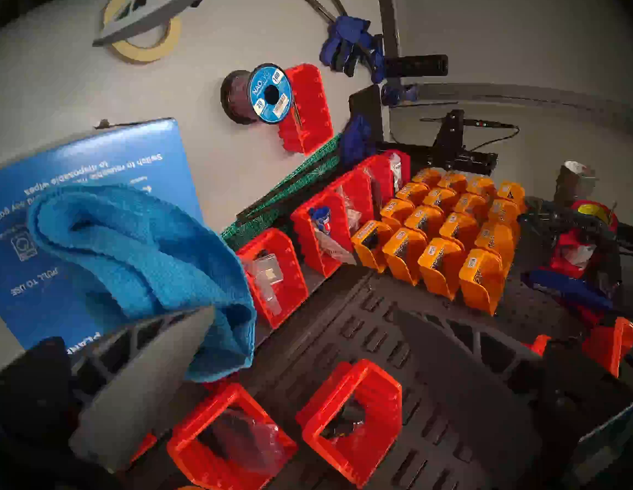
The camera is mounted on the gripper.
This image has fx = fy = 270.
What distance is the spot at pixel column 381, row 33 from the camera at, in millimeters? Roughly is fine. Answer in JSON.
Answer:
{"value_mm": 715}
Need depth of the spot at pixel column 145, row 10 from the camera. Report lengths in millimeters. Roughly is fine. Answer in JSON.
Answer:
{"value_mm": 78}
Check: the spot at pixel column 388, row 48 nearer than 1000 mm to camera? Answer in JSON.
Answer:
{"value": false}
Need depth of the spot at pixel column 283, row 485 from the camera. Report lengths in millimeters. Roughly is fine. Answer in JSON.
Answer:
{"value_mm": 320}
how far away is the spot at pixel column 416, row 231 from the spot at pixel column 341, row 428
Report lengths in millimeters. Roughly is fine. Answer in JSON.
Answer:
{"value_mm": 421}
